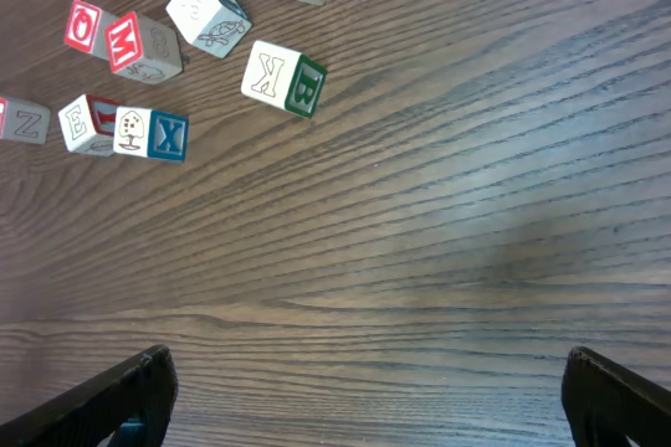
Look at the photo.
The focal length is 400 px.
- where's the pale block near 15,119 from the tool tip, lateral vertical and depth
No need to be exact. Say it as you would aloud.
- Twenty-seven centimetres to the left, two centimetres up, twenty-four centimetres forward.
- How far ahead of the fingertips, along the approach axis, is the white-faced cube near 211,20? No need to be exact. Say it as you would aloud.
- Eighteen centimetres.
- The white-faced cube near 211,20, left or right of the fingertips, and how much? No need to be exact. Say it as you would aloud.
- Nine centimetres to the left.
